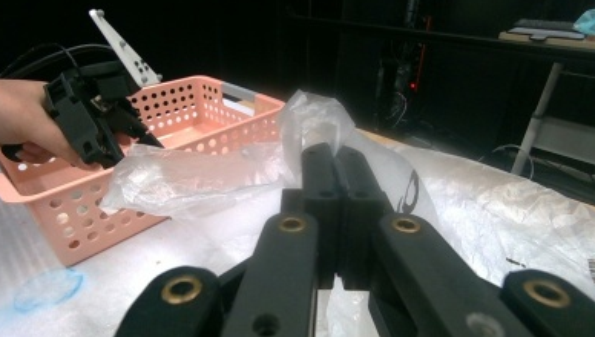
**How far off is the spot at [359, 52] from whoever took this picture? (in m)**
1.61 metres

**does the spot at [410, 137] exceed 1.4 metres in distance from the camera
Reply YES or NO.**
YES

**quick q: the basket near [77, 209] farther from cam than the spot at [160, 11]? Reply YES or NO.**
NO

